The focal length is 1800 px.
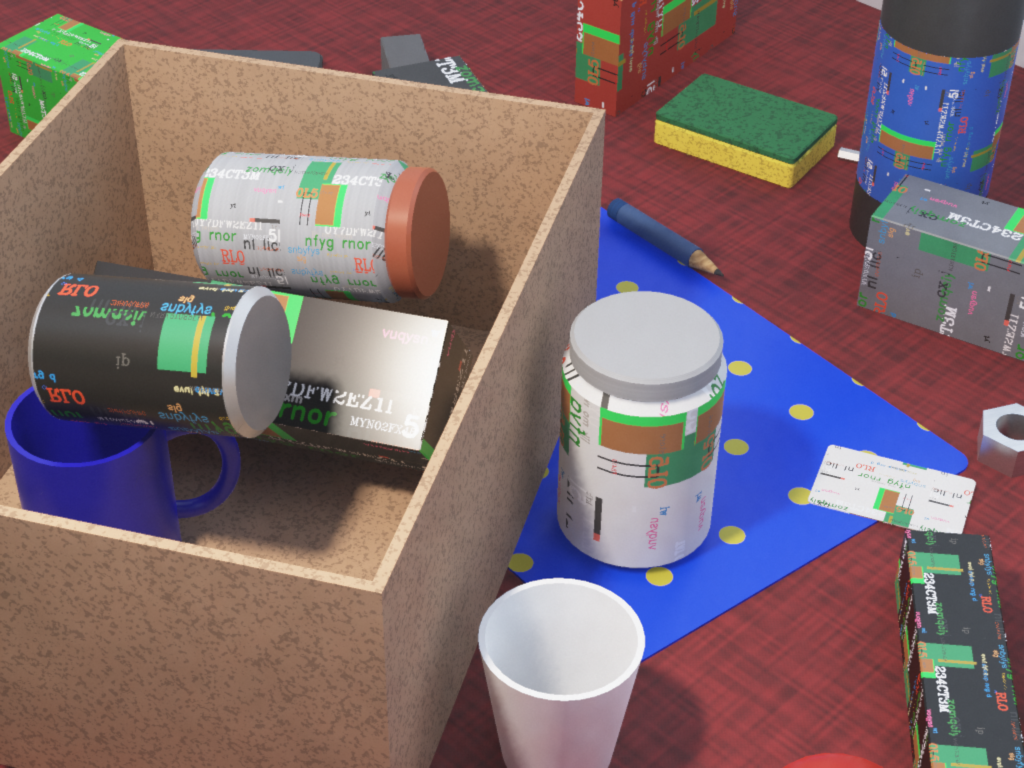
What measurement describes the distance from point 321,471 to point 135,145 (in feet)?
0.821

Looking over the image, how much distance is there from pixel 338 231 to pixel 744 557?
0.282 meters

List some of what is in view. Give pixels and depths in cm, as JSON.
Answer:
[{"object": "can", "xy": [161, 354], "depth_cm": 85.1}, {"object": "cup", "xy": [559, 659], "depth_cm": 88.0}]

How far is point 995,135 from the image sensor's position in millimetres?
1164

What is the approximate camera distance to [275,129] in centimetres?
108.5

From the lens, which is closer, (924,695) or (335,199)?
(924,695)

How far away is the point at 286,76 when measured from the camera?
1060mm

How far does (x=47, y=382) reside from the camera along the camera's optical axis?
87.3cm

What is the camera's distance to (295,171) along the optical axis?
98.4cm

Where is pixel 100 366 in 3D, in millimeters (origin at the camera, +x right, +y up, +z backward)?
(-197, 8, -861)

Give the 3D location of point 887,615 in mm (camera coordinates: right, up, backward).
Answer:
(198, -122, -952)

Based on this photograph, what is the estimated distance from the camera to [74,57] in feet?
4.170

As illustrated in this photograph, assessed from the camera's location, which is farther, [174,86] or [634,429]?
[174,86]

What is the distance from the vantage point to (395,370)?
0.969m

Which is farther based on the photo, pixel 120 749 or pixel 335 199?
pixel 335 199

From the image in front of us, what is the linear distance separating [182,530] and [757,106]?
0.564 meters

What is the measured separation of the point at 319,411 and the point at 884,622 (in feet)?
1.050

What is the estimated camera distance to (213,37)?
1448mm
